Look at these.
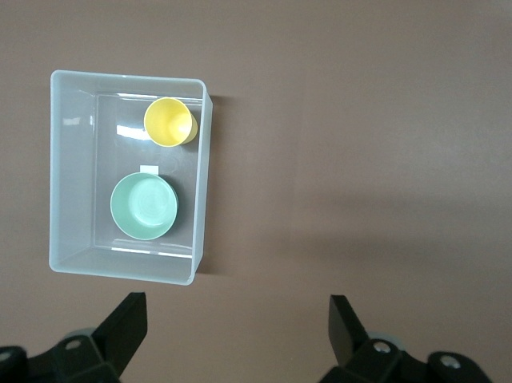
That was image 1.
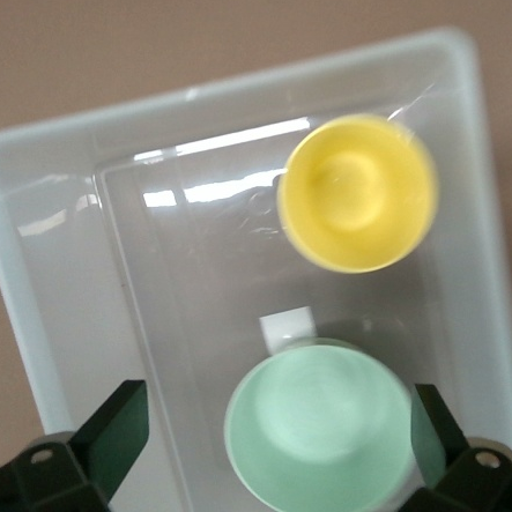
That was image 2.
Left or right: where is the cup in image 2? right
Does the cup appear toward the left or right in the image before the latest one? left
